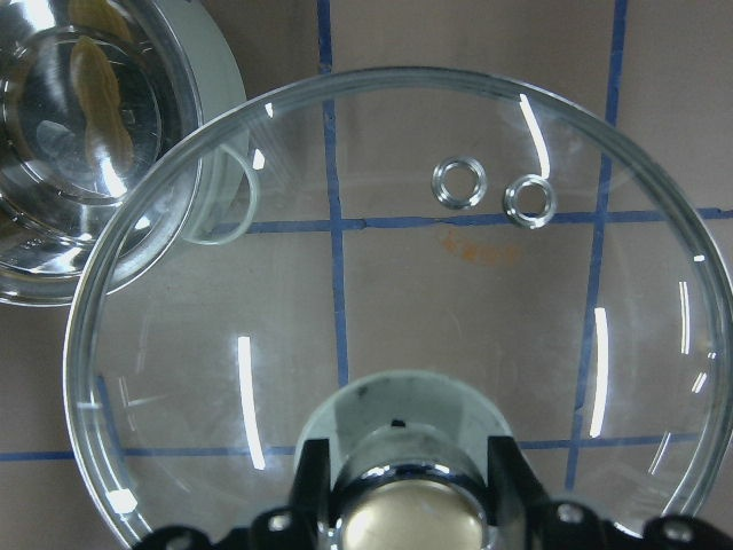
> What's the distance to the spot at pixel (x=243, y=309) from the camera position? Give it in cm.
48.7 cm
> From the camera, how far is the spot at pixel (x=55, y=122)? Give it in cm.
42.0 cm
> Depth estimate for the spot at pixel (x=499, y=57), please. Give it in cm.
43.6 cm
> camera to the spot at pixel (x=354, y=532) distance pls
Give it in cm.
13.3 cm
